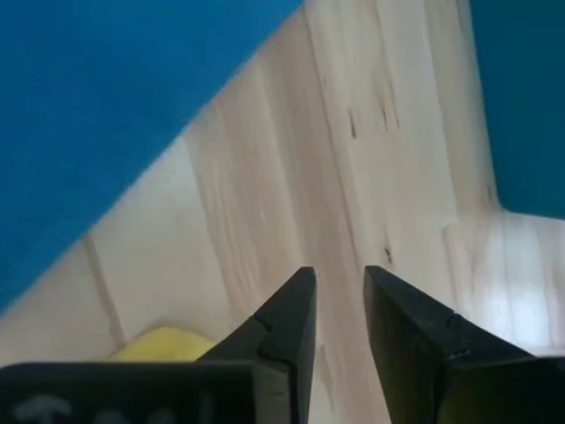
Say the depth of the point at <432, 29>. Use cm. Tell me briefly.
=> The camera sees the point at <432, 29> at a depth of 25.2 cm.
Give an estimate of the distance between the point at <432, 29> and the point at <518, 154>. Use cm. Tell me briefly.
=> Measured in 3D, the distance from the point at <432, 29> to the point at <518, 154> is 10.9 cm.
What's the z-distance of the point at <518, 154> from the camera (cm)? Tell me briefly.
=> Measured from the camera, the point at <518, 154> is 27.1 cm away.
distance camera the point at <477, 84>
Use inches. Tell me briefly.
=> From the viewpoint of this photo, the point at <477, 84> is 11.0 in away.
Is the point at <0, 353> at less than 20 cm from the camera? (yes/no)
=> yes
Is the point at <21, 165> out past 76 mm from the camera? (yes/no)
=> yes
